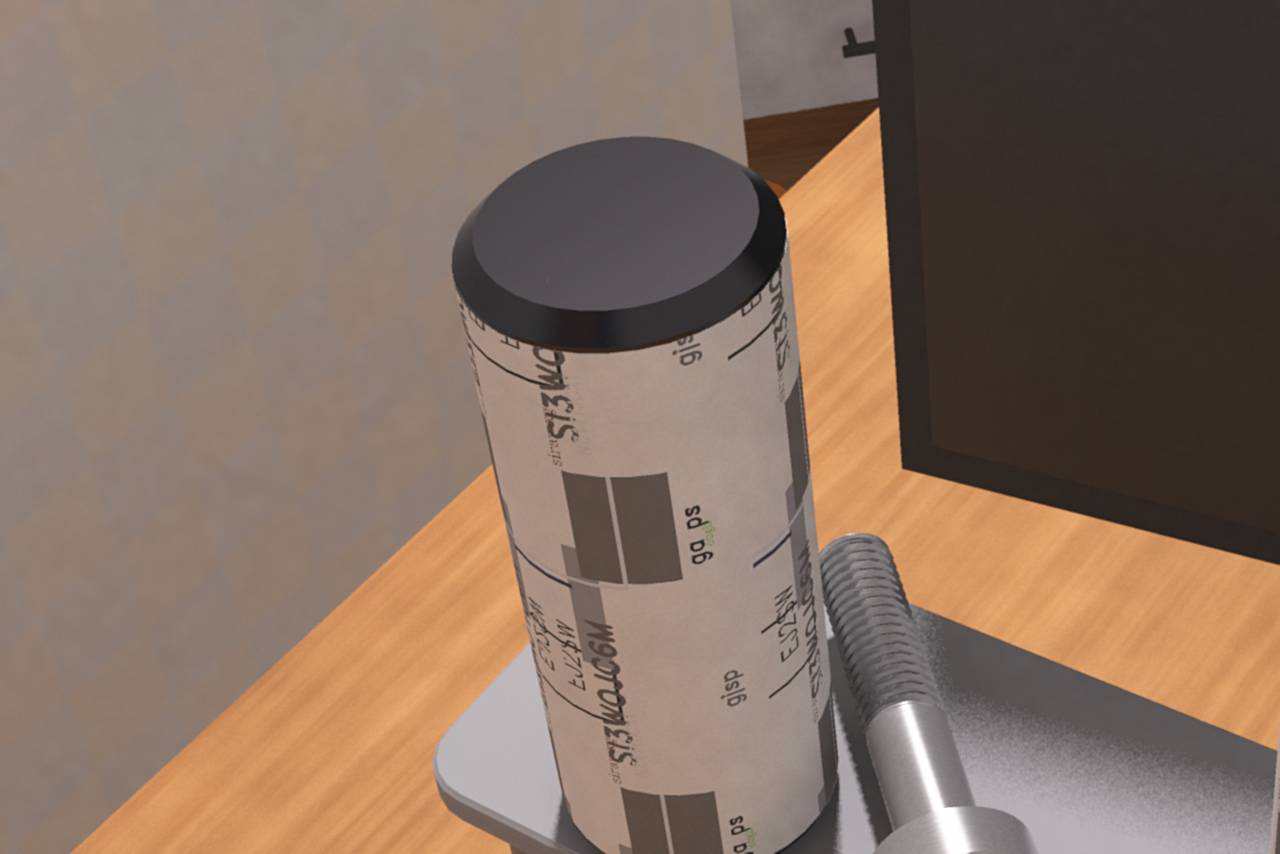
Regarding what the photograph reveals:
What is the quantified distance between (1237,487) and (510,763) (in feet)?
0.632

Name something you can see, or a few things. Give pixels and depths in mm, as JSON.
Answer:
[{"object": "bolt", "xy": [905, 711], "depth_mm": 448}]

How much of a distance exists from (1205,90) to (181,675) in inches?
28.07

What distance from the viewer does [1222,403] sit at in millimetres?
554

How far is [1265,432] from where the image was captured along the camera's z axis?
21.78 inches

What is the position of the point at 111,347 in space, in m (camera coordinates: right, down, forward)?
(-0.216, -0.033, 1.006)

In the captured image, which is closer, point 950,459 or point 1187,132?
point 1187,132

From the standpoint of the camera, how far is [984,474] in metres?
0.605

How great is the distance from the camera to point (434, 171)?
113.6 cm

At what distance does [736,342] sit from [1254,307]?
0.198m

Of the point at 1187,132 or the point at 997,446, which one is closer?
the point at 1187,132

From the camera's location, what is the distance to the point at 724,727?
1.388 ft

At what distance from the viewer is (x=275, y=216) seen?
3.474ft

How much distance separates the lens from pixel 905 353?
1.941 feet

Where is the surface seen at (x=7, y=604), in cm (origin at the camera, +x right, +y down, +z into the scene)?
(-25.9, 7.3, 100.7)

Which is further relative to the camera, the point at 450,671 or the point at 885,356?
the point at 885,356

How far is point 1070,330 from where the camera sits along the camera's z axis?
1.842 feet

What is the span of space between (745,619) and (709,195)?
0.073 metres
